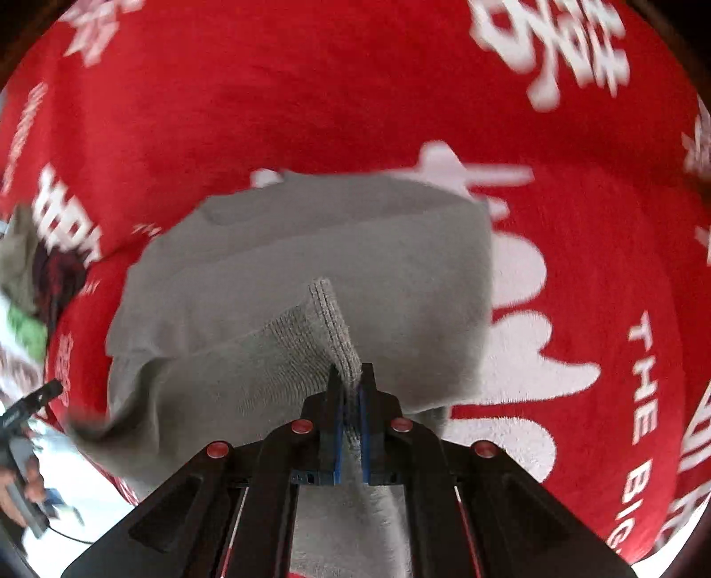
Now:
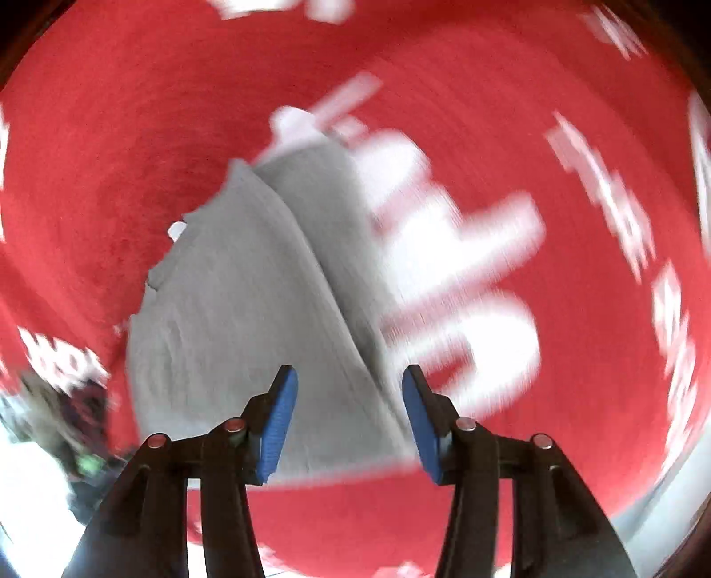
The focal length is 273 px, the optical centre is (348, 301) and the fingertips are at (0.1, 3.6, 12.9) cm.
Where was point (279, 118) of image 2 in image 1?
[433, 148]
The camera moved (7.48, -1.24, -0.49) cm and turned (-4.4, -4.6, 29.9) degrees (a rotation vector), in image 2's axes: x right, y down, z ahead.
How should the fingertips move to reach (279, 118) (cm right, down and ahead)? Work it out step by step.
Match in image 1: (433, 148)
Lens distortion: too large to triangulate
Estimated depth ≈ 20.8 cm
Right of the camera ≈ -6.5 cm
Down from the camera ≈ -17.3 cm
From the fingertips = (right, down, depth) - fingertips = (-6.5, -17.3, 20.8) - (0.1, 3.6, 12.9) = (-6.6, -20.9, 7.9) cm
Between the fingers? no
